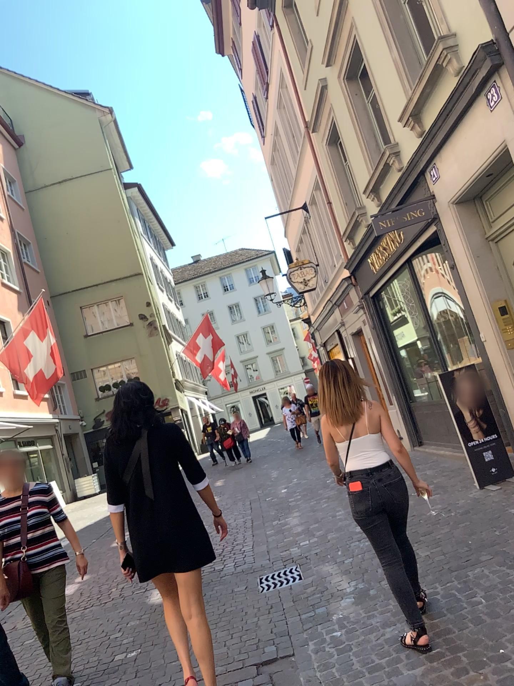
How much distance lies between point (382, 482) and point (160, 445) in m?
1.21

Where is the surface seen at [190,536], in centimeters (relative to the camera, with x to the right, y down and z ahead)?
(-34, 97, 286)

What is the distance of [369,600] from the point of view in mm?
3756

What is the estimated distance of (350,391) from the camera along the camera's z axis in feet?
10.5

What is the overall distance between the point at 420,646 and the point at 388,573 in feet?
1.19

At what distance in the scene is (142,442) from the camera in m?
2.94

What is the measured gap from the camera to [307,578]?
4469 millimetres

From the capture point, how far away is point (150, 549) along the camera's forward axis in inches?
113

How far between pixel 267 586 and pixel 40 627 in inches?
66.6

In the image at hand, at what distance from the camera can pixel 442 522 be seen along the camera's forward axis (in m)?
4.88

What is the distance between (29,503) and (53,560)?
1.29 feet

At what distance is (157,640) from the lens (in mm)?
4164

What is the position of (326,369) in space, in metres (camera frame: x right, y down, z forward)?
(0.39, 0.16, 3.23)

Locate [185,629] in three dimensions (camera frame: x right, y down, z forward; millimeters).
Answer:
(-384, 1514, 3010)

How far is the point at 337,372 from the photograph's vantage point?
3.23m

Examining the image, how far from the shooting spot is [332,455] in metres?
3.28

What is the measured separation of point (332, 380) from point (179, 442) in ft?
2.98
